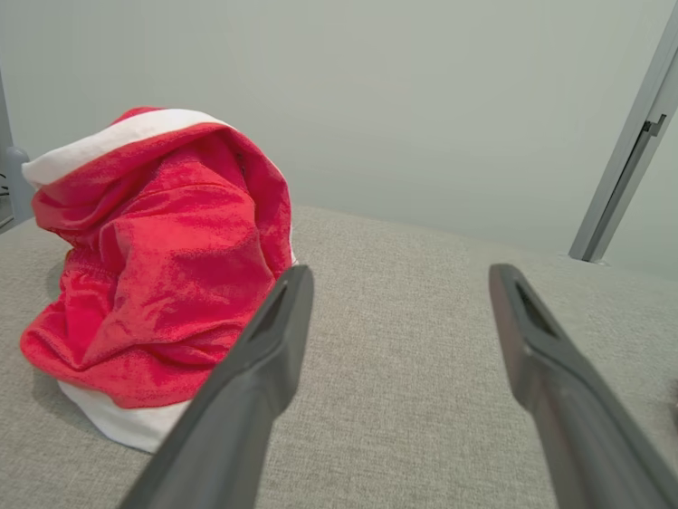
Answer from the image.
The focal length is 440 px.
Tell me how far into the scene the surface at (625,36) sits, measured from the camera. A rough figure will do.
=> about 56 cm
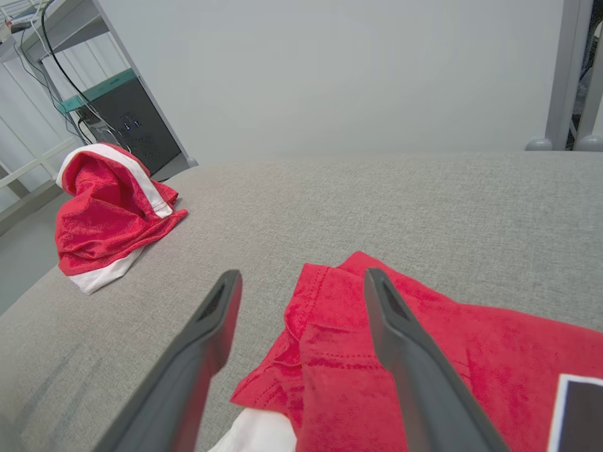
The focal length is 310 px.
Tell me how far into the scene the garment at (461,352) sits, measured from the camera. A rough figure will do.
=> about 14 cm
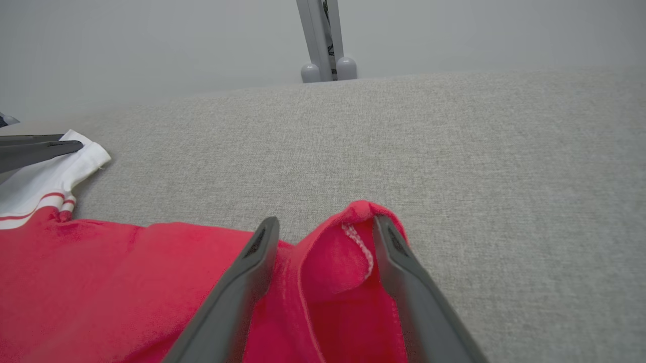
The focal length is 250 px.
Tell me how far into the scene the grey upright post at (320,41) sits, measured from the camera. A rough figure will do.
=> about 46 cm
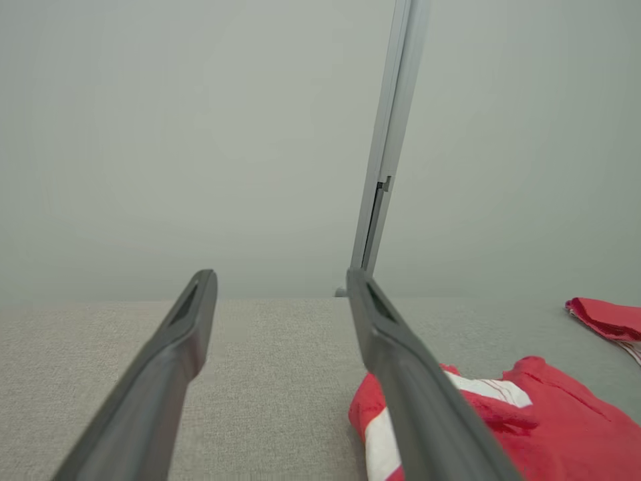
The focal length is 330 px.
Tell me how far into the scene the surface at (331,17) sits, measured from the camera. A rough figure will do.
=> about 59 cm
